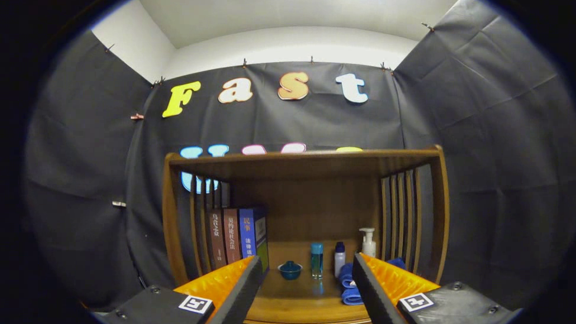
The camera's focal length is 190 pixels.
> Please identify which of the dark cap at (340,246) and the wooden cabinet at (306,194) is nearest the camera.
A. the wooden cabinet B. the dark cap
B. the dark cap
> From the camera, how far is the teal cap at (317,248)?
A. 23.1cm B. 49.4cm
B. 49.4cm
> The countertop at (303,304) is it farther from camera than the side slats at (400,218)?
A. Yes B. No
B. No
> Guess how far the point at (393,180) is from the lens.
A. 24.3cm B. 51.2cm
B. 51.2cm
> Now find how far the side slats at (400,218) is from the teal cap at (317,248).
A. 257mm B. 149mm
A. 257mm
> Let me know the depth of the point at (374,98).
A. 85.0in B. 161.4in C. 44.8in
C. 44.8in
